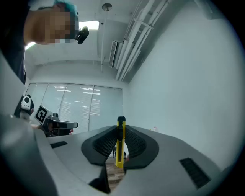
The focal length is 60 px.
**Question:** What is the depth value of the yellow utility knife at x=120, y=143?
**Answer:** About 0.10 m.

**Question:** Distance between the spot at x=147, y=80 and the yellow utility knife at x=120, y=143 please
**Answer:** About 1.45 m.

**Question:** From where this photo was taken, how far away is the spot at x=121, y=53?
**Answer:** About 1.42 m.

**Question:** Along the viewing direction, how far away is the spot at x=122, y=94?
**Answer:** About 2.28 m.

